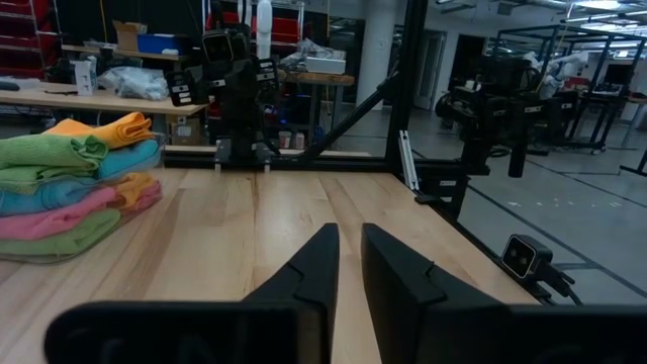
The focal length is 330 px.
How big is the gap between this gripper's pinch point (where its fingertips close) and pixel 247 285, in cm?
29.6

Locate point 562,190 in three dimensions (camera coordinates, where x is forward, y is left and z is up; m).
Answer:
(3.587, -2.616, -0.058)

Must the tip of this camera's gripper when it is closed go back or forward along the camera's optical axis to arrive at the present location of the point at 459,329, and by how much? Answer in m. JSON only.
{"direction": "back", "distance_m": 0.062}

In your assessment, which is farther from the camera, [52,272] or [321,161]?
[321,161]

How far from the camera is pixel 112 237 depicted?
0.433 metres

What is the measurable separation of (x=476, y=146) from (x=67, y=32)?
13.710 ft

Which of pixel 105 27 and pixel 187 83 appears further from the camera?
pixel 105 27

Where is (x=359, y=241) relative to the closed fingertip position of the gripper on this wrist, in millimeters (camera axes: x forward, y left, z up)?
(384, -40, -65)

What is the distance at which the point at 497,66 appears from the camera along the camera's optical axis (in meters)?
0.769

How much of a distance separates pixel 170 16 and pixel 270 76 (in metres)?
3.779

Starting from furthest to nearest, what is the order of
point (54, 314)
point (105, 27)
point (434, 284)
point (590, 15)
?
1. point (590, 15)
2. point (105, 27)
3. point (54, 314)
4. point (434, 284)

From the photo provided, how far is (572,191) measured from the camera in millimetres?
3583

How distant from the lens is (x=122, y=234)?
1.454 feet

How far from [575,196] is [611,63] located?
2.316 m

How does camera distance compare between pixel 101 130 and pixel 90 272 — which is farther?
pixel 101 130

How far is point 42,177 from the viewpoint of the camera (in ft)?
1.219

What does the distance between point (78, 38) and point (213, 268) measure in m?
4.150

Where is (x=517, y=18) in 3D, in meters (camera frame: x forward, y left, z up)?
(4.884, -2.879, 2.514)

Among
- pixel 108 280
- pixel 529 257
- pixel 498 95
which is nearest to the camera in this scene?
pixel 108 280

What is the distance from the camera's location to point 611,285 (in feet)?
6.608

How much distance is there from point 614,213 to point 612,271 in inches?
51.77

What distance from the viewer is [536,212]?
2928 mm

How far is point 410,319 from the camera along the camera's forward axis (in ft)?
0.212

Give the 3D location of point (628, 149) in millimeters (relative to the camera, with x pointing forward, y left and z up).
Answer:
(5069, -4730, 567)

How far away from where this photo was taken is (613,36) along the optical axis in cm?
427.8

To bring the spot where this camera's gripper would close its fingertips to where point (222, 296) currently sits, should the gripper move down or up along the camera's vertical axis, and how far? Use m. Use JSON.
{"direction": "down", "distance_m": 0.100}

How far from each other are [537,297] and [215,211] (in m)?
0.472
